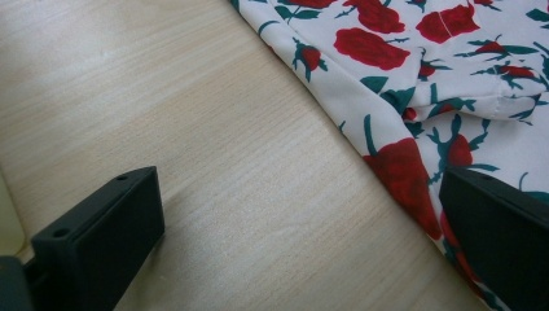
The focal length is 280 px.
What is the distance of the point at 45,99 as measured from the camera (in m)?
0.121

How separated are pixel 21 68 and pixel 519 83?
8.12 inches

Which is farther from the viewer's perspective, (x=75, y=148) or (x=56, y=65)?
(x=56, y=65)

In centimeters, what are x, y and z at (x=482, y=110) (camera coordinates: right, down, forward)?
(7.6, -1.6, 10.1)

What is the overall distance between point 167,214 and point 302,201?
4.7 cm

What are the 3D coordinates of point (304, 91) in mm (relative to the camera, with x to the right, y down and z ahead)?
(13, -28, 123)

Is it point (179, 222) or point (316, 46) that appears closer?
point (179, 222)

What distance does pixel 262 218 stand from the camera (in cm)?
9.7

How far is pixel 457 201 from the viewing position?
7.8cm

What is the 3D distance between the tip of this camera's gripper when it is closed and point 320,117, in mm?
26

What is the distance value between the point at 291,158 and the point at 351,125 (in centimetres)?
2.6

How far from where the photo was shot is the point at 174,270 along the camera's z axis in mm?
89

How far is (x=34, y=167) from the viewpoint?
0.105 m

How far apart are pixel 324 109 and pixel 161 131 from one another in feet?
0.220

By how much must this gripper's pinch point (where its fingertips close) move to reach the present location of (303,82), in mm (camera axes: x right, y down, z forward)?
(3, -39, 7)

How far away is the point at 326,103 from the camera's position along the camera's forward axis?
113mm

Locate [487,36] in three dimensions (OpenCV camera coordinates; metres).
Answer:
(0.104, -0.058, 0.136)

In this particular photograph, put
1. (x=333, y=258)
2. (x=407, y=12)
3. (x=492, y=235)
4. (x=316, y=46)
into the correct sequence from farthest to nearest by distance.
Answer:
1. (x=407, y=12)
2. (x=316, y=46)
3. (x=333, y=258)
4. (x=492, y=235)

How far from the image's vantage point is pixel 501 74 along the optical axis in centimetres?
10.5

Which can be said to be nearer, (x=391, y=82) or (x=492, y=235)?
(x=492, y=235)

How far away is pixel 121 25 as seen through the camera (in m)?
0.143

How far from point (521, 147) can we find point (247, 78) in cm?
11.5

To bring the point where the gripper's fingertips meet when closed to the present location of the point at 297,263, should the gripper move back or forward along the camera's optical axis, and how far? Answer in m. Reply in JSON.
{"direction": "back", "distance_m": 0.023}

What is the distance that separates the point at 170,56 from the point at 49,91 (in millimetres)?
54

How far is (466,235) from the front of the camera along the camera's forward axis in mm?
75

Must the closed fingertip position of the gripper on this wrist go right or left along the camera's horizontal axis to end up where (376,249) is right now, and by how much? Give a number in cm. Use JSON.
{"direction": "right", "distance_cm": 2.4}

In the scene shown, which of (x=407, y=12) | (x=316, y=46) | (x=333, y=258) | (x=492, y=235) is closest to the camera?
(x=492, y=235)
